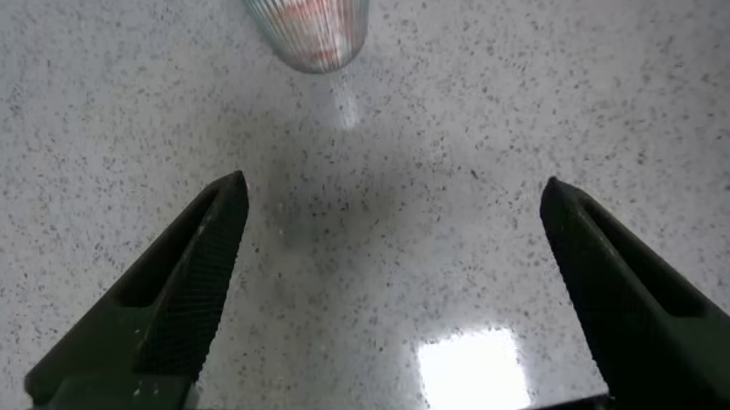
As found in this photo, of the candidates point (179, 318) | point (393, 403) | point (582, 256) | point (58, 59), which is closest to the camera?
point (179, 318)

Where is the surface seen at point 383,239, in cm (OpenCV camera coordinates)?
(1.3, 2.3, 26.8)

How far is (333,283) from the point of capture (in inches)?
10.44

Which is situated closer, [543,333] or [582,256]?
[582,256]

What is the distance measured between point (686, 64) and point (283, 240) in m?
0.305

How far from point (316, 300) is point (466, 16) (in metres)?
0.228

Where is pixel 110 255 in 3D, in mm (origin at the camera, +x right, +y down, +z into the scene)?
(-179, 35, 273)

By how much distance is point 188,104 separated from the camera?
287 mm

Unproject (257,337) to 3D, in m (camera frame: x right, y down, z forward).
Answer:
(-0.072, 0.088, 0.262)

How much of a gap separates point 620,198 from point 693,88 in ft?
0.311

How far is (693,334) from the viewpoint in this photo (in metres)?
0.071

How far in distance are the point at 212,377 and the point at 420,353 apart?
0.138 metres

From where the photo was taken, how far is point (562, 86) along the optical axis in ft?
0.909

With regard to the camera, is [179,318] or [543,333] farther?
[543,333]

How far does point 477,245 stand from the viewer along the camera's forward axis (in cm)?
26.5

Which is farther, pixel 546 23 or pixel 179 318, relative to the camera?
pixel 546 23

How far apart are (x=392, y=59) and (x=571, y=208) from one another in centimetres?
21.2

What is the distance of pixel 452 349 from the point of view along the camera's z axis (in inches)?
10.10

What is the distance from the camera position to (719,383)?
63 mm

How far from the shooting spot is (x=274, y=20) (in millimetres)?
227

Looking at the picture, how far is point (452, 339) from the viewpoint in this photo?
25.7 cm

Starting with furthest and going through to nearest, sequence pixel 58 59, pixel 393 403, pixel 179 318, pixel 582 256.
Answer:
1. pixel 58 59
2. pixel 393 403
3. pixel 582 256
4. pixel 179 318

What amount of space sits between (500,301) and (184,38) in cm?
29.6
